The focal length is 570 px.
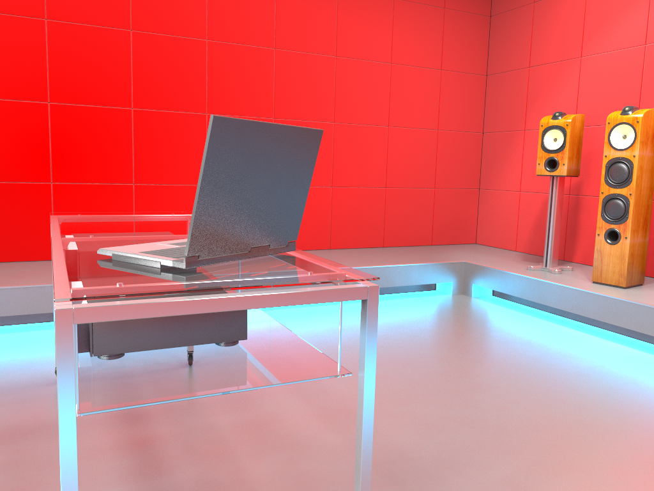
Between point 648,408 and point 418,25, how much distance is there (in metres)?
3.48

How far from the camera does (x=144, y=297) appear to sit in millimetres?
1351

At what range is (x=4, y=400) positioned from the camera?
2.11 m

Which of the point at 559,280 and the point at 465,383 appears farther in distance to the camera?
the point at 559,280

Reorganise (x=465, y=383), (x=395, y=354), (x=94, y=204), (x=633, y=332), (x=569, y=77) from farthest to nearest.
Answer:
(x=569, y=77)
(x=94, y=204)
(x=633, y=332)
(x=395, y=354)
(x=465, y=383)

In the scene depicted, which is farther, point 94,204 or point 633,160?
point 94,204

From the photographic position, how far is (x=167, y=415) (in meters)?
2.03

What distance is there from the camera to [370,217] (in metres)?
4.68

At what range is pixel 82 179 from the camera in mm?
3691

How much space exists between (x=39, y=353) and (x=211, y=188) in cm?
205

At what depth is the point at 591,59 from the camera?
4.05 m

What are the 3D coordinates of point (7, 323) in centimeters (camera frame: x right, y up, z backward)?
(-173, -42, -307)

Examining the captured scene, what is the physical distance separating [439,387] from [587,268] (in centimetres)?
219

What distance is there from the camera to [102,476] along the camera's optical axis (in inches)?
63.7

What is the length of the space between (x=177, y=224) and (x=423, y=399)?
45.8 inches

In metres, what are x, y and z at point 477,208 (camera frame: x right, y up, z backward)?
(1.37, 0.33, -5.17)

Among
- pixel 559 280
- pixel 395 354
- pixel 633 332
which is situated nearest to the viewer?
pixel 395 354

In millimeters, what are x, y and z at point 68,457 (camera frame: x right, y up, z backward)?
(-391, -320, -856)

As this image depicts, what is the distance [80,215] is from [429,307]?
2.35 m

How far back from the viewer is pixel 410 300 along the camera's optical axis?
156 inches

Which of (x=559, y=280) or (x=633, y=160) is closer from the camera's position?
(x=633, y=160)

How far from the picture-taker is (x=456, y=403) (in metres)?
2.21

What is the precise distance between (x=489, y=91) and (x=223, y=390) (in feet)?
15.0
